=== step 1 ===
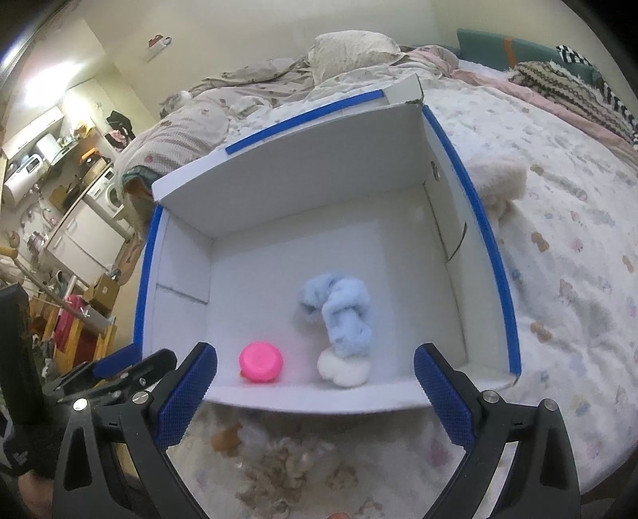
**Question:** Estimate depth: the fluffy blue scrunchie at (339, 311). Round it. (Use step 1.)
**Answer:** 20 centimetres

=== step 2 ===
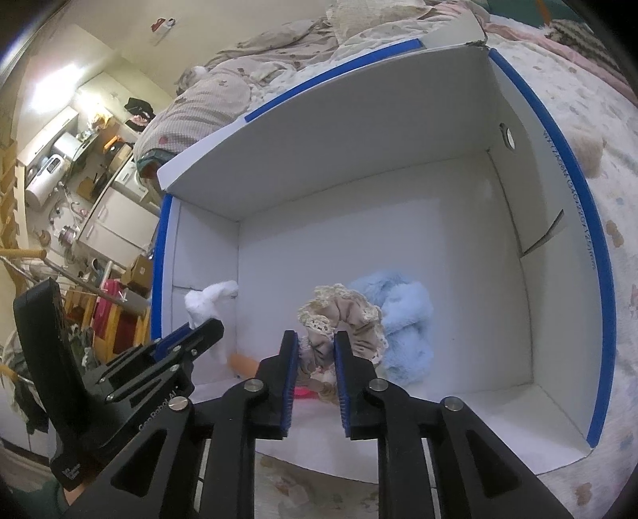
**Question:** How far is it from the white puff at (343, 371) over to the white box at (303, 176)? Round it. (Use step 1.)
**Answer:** 21 centimetres

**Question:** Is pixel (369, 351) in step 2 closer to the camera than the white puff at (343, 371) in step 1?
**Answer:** yep

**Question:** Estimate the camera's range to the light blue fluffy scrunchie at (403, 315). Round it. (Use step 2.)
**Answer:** 14 centimetres

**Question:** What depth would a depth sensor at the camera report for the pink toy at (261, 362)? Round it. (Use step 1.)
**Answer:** 24 centimetres

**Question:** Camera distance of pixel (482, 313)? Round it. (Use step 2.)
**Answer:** 16 centimetres

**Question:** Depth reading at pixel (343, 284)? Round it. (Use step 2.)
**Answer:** 23 centimetres

